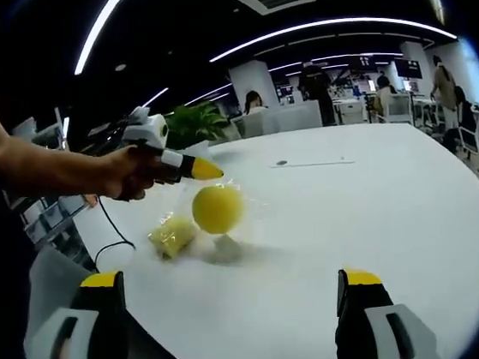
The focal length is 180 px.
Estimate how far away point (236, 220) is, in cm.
28.6
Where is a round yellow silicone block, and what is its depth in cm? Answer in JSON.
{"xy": [217, 206], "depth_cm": 27.1}
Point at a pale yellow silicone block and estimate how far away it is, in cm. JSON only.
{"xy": [176, 231], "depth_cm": 34.9}
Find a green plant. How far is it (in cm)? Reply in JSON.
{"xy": [192, 124], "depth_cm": 77.8}
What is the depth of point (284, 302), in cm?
18.8
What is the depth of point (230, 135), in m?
1.875
